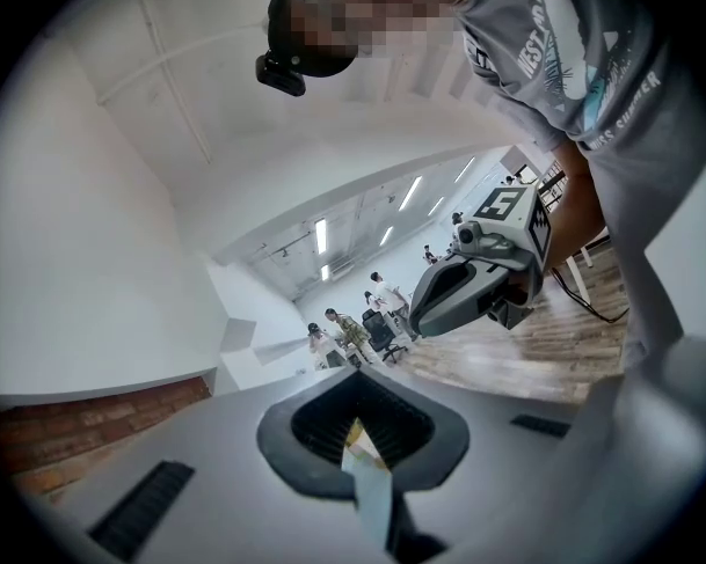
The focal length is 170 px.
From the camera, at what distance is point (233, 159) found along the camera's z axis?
4.058ft

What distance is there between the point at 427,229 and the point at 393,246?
4.583 feet

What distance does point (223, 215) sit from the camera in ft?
3.665

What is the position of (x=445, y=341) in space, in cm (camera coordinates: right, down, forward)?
(157.4, 100.9, 267.2)

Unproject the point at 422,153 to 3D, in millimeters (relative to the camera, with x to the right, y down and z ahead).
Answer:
(792, -1490, 1666)

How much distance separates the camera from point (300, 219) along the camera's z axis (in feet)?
4.576

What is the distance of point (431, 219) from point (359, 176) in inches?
214.61

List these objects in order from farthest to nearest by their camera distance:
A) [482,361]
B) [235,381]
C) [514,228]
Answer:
[482,361] > [235,381] > [514,228]

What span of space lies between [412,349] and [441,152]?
11.241ft

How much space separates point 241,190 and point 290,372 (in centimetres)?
213.2

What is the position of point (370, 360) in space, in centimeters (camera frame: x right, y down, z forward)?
(31.1, 143.1, 299.1)

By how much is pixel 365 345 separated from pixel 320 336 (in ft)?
2.816

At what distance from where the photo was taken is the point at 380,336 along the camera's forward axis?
3634 mm

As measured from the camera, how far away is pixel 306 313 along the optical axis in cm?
541.7

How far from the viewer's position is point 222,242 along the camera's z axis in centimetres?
107.3

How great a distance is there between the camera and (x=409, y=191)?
394.5 cm

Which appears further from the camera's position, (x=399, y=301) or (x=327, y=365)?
(x=399, y=301)

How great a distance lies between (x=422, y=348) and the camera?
121.00 inches

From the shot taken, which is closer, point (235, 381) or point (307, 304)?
point (235, 381)

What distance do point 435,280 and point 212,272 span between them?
49.29 inches

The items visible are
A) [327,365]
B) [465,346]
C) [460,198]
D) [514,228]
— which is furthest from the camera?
[460,198]

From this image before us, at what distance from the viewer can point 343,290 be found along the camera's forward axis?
5.579m

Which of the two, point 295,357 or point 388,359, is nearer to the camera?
point 295,357
